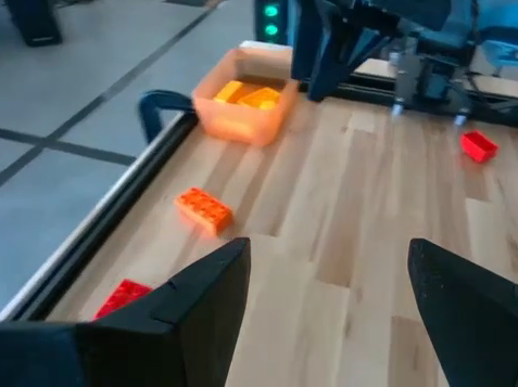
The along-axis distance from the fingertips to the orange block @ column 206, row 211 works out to 27.2 cm.
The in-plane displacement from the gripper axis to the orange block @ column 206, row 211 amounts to 12.2 cm to the left and 9.9 cm down.
